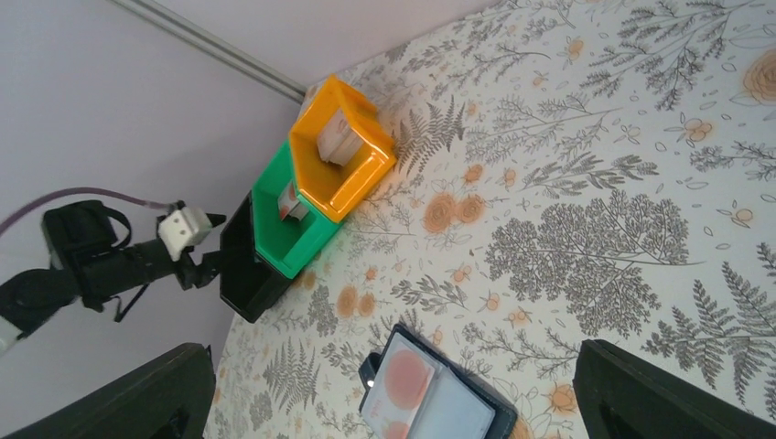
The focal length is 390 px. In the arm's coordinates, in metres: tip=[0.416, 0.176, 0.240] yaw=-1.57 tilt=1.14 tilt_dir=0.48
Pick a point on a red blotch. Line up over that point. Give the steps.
Red blotch: pixel (405, 373)
Going straight down, the gripper lands at: (674, 406)
Offset right in the picture ≈ -0.211 m
Offset up in the picture ≈ 0.036 m
Picture right, in the arm's axes = (cos(yaw), sin(yaw)) = (cos(-1.57), sin(-1.57)) = (0.001, -1.000)
Picture up, in the arm's axes = (-sin(yaw), cos(yaw)) = (1.000, 0.001)
Move = offset right · picture right + offset up · picture up = -0.211 · (0.001, -1.000) + 0.036 · (1.000, 0.001) = (0.036, 0.211) m
New position = tip + move = (0.416, 0.176) + (0.036, 0.211) = (0.452, 0.387) m
Length of the move = √(0.036² + 0.211²) = 0.214 m
Lined up before moving (within 0.02 m)? 0.214 ≥ 0.02, so no
